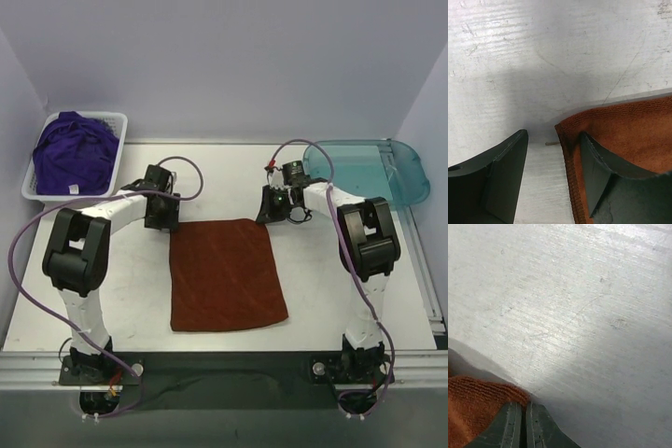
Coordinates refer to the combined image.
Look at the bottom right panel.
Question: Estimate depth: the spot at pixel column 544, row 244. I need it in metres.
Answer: About 0.13 m.

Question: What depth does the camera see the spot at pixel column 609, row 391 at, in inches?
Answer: About 5 in.

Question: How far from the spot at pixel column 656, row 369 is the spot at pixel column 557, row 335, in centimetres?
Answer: About 4 cm.

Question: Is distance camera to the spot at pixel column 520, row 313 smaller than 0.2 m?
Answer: Yes.

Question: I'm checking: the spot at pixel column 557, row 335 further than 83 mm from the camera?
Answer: Yes.

